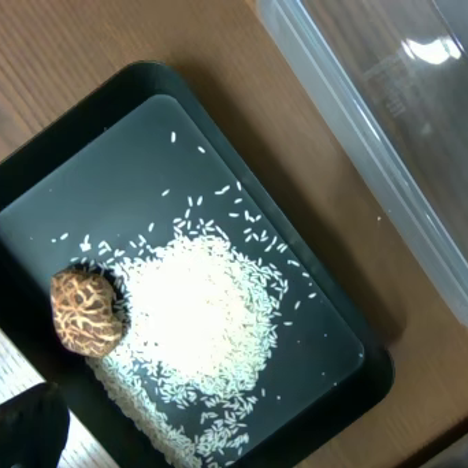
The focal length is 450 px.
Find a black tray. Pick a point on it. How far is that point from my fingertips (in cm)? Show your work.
Where the fingertips would meet: pixel (273, 404), depth ~ 9.5 cm
Black tray: pixel (3, 223), depth ~ 31.2 cm
Forward = object depth - fingertip depth = 31.2 - 9.5 = 21.7 cm
Right of the fingertips ~ -19.4 cm
Down from the fingertips ~ -5.0 cm
Total distance = sqrt(forward**2 + right**2 + down**2) = sqrt(21.7**2 + (-19.4)**2 + (-5.0)**2) = 29.5 cm
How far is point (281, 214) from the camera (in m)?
0.317
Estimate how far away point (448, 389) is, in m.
0.344
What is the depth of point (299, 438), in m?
0.327
